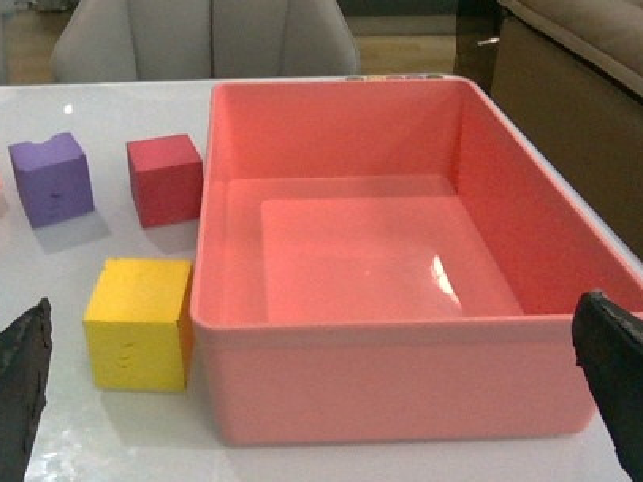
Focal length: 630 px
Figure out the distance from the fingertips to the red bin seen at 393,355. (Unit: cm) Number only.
25.2
